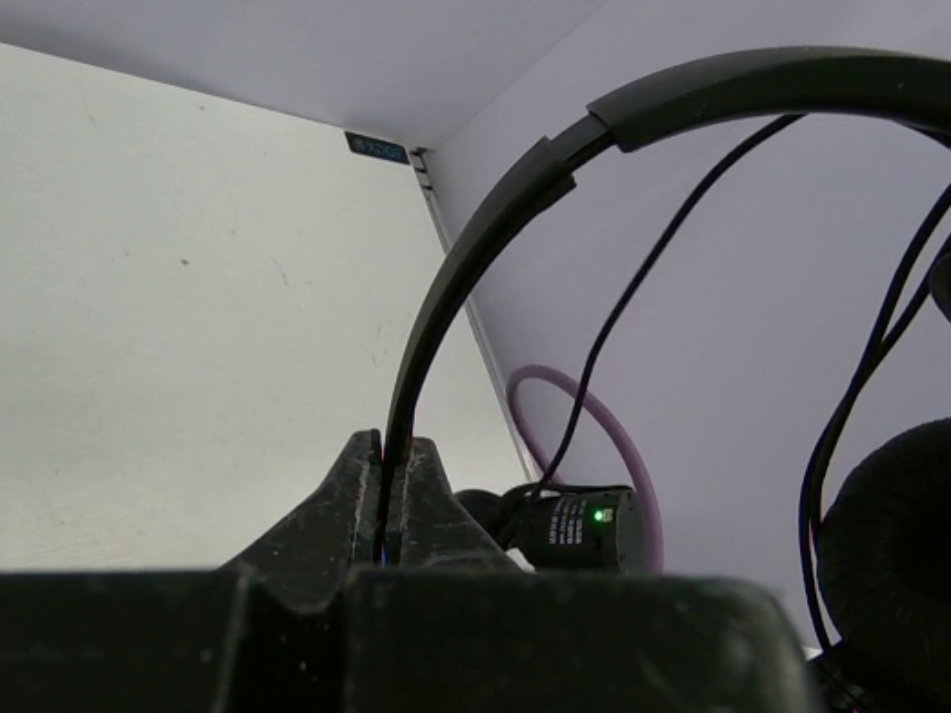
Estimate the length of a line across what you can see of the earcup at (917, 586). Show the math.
Real size ≈ 5.7 cm
Edges: (917, 428), (917, 692)
Size in pixels = 692 - 428 = 264 px
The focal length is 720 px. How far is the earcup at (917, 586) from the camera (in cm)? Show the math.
Distance from the camera = focal length × real size / size in pixels = 720 × 5.7 / 264 = 15.5 cm
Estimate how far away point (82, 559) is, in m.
0.519
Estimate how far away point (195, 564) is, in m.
0.573
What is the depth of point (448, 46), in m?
0.854
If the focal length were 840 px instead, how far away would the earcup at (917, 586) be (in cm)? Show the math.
Distance from the camera = focal length × real size / size in pixels = 840 × 5.7 / 264 = 18.1 cm
